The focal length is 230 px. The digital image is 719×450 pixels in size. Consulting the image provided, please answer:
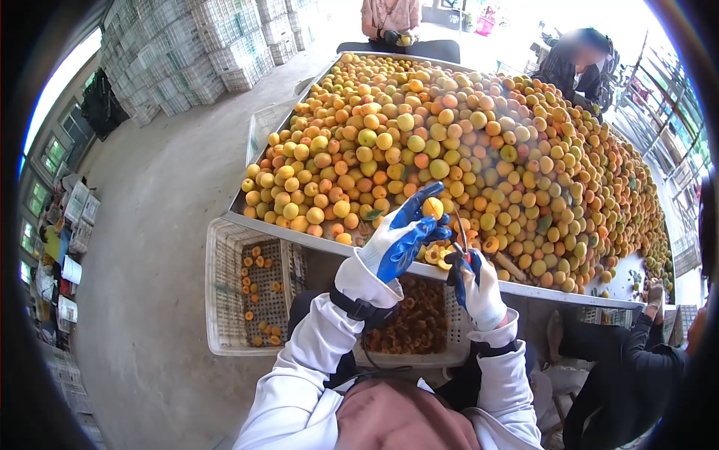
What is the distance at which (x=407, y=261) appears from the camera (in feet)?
1.151

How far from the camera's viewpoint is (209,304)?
2.065 ft

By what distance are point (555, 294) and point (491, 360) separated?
299mm

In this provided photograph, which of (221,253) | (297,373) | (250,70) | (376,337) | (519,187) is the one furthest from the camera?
(250,70)

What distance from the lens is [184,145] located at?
1368 mm

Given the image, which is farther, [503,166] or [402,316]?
[402,316]

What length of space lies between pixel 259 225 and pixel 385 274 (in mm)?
387

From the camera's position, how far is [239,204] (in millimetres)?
607

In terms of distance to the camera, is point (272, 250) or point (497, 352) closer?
point (497, 352)

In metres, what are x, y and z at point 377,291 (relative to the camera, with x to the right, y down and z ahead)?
(0.013, 0.095, 0.317)

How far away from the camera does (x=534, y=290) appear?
430mm

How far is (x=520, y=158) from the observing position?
0.492m

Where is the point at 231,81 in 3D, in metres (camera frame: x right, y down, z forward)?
(-1.261, -1.314, 1.529)

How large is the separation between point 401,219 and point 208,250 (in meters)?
0.767

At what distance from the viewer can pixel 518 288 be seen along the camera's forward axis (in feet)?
1.435

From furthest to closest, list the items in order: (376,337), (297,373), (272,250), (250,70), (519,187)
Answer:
(250,70) > (272,250) > (376,337) > (519,187) > (297,373)

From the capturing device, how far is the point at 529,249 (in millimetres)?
499

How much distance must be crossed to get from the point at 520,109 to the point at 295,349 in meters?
0.775

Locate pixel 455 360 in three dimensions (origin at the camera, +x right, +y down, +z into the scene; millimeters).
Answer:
(249, 391, 542)

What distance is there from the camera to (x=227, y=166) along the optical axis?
1.224 m

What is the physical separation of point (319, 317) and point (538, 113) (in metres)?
0.735

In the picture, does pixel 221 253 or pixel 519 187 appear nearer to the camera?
pixel 519 187

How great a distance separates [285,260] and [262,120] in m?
0.855
